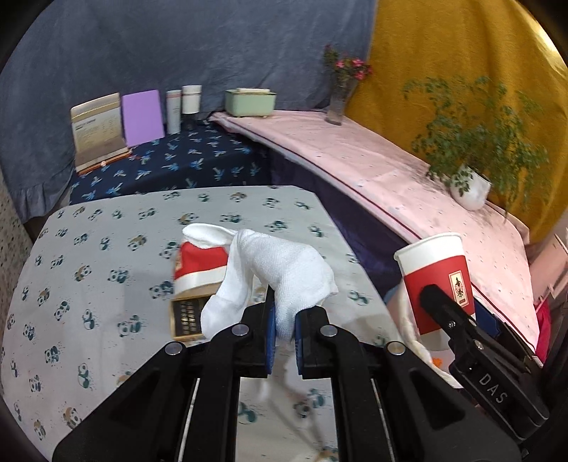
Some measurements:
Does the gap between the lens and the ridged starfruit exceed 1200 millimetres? The camera can't see the ridged starfruit from here.
Find a green box. Give the pixel, then the depth in millimetres. (250, 100), 753 millimetres
Where in the image do you see a purple card, and how far from the camera (in millimetres)? (142, 117), 635 millimetres
Where in the image can you see a crumpled white tissue? (280, 263)
